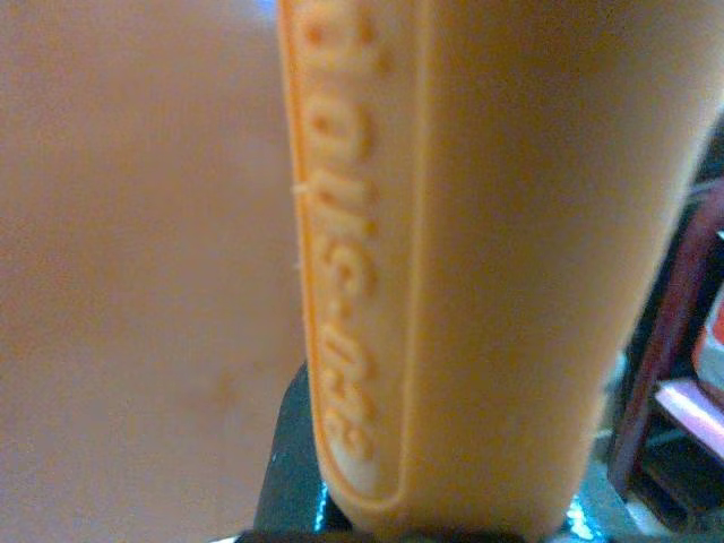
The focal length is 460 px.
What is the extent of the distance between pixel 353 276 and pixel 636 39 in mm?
36

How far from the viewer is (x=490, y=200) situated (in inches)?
1.79

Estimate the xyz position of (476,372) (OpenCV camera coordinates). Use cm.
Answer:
(1.3, 1.2, 5.3)

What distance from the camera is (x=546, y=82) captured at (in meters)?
0.041

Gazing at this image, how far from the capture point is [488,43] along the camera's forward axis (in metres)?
0.039

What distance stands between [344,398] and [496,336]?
24 mm

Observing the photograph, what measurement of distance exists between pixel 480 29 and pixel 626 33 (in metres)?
0.013

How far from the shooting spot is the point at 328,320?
0.060 m

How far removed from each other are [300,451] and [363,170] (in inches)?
1.87

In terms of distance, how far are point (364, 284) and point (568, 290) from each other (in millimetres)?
22

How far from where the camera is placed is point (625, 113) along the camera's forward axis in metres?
0.042

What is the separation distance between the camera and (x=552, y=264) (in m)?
0.047

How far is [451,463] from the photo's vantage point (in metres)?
0.059

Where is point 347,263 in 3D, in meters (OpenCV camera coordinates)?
(-0.002, -0.001, 0.055)

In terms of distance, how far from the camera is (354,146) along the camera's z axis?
48 millimetres

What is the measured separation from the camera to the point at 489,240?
47mm

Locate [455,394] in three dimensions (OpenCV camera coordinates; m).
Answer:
(0.011, 0.015, 0.054)
